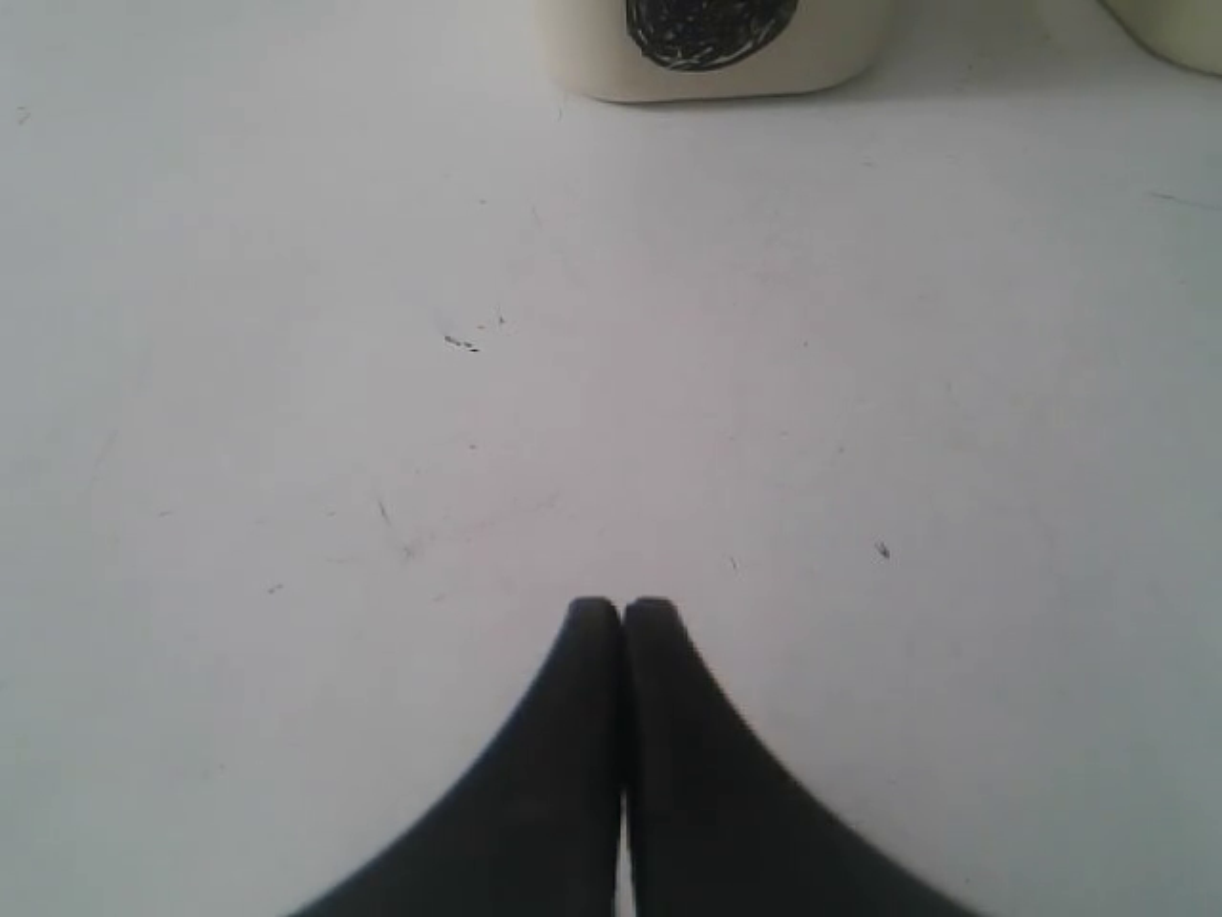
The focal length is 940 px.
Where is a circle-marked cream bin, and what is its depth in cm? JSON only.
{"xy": [613, 48], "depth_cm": 38.5}
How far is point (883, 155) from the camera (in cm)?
37.9
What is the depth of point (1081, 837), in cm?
20.2
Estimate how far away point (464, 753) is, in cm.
21.9
